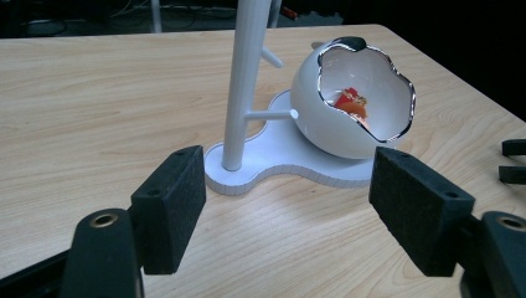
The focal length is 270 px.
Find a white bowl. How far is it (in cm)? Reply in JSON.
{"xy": [345, 65], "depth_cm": 33.3}
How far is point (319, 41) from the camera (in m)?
0.534
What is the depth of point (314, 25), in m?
2.238
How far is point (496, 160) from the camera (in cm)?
38.6
